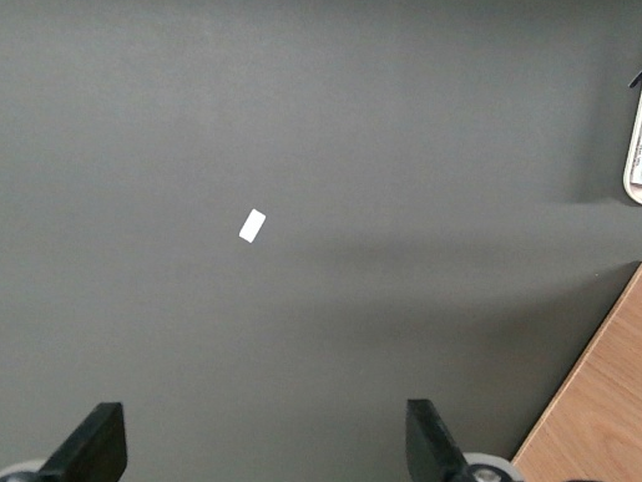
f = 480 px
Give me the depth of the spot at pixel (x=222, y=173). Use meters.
Around 0.547 m.
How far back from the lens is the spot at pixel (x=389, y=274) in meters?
Around 0.586 m.
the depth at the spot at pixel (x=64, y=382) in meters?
Around 0.600 m.
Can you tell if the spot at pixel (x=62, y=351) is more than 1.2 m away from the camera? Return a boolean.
False
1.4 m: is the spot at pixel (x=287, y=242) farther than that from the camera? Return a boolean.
False
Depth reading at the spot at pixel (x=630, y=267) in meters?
Around 0.595 m.
